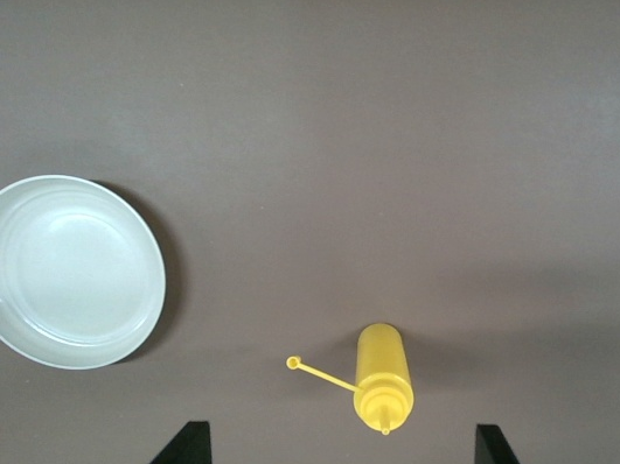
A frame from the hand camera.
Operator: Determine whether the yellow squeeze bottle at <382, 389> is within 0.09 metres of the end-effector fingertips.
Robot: no
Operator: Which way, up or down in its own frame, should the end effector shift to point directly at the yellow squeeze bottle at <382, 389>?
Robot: down
